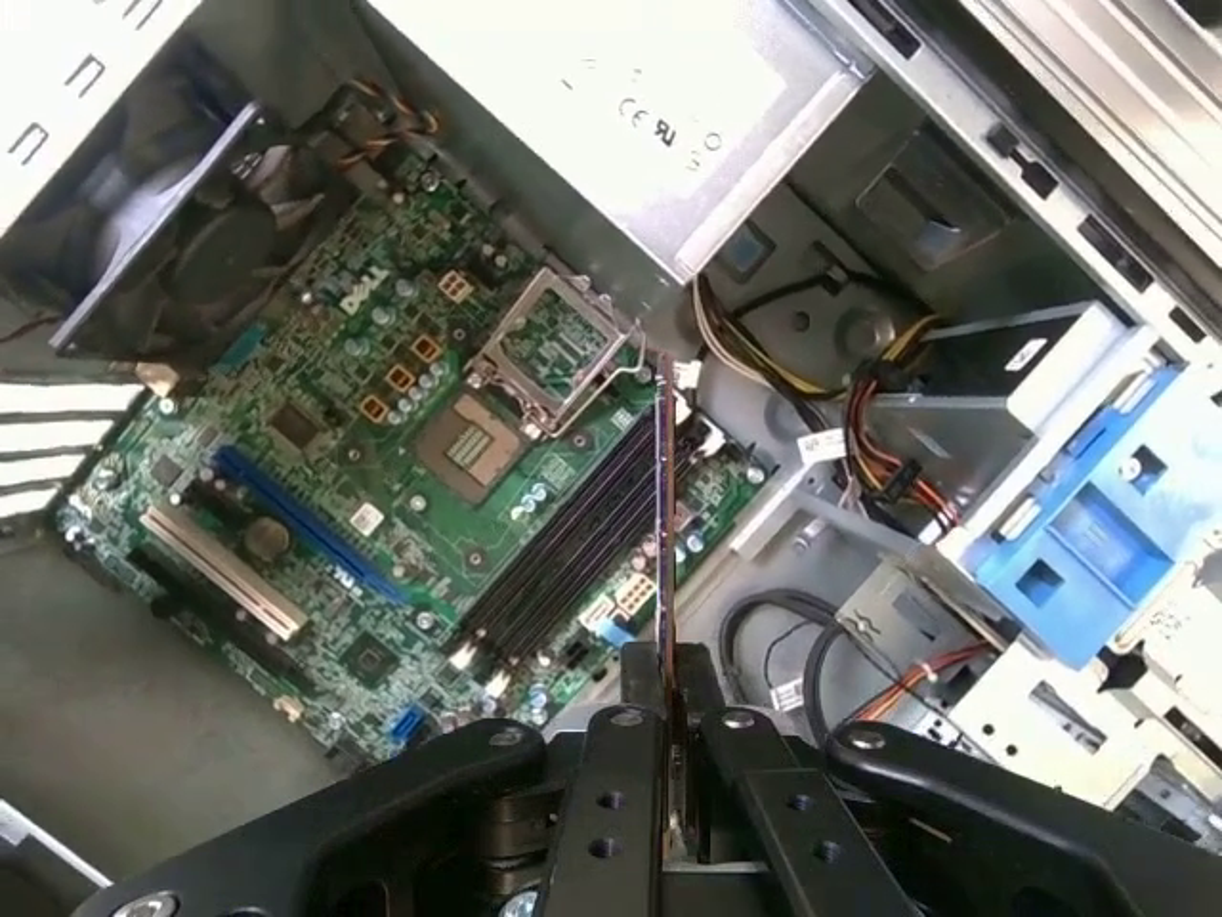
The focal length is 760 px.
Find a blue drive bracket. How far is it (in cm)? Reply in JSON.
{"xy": [1127, 497], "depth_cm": 21.1}
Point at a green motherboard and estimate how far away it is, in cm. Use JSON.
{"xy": [340, 438], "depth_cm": 35.2}
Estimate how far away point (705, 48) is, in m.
0.21
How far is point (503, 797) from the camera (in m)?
0.10
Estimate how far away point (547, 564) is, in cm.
35.6
